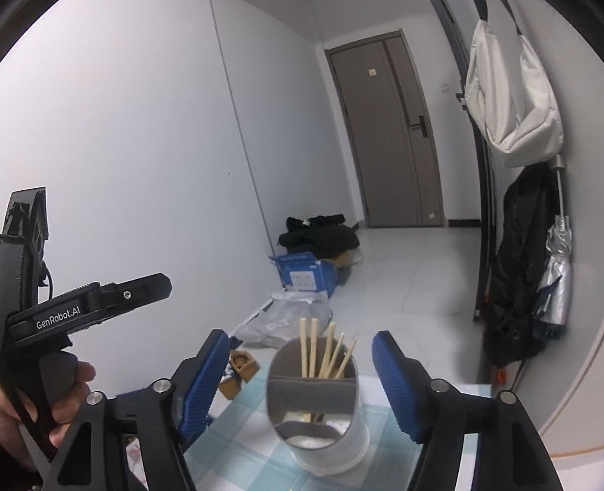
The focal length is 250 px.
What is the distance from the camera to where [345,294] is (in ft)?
5.021

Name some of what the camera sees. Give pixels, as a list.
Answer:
- grey utensil holder (320,422)

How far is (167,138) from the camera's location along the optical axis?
94.8 centimetres

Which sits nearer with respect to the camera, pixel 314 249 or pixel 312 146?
pixel 314 249

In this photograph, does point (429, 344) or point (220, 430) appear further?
point (429, 344)

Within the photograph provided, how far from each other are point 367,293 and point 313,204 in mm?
838

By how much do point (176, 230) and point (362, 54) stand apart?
2374 millimetres

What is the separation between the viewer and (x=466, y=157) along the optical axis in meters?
1.865

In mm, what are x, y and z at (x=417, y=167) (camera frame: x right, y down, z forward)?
(1104, -765, 2189)

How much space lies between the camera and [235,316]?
126.3cm

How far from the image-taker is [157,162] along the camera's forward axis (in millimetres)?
918

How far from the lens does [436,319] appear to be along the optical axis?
3.529 feet

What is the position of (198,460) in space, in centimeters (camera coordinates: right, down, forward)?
(-17.3, 34.7, 27.7)

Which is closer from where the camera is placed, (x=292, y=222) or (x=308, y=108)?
(x=292, y=222)

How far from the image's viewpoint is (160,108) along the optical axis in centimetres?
89.7

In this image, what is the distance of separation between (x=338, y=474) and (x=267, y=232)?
1.347m

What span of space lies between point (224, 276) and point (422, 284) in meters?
1.135

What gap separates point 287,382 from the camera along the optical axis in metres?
0.267
